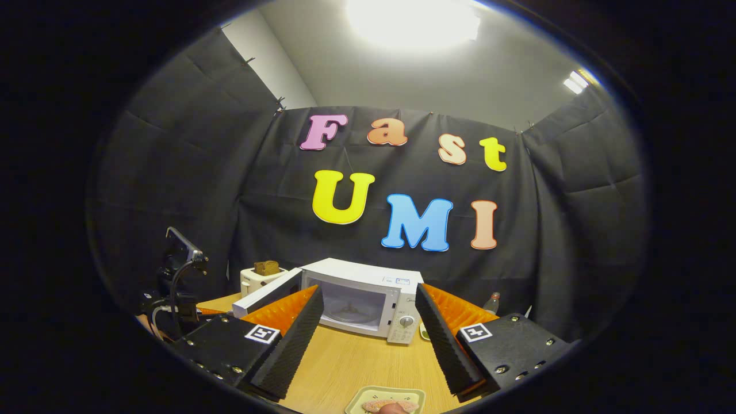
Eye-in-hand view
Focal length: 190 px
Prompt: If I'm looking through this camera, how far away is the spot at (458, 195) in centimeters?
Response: 89.6 centimetres

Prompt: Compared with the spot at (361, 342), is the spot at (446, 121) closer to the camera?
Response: no

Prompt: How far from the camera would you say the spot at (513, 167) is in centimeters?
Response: 86.7 centimetres

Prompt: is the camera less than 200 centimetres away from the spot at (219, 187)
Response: yes

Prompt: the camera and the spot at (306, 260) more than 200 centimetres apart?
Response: no

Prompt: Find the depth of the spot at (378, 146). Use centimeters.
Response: 101.3 centimetres

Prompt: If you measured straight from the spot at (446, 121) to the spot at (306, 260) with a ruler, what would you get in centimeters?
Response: 130.4 centimetres

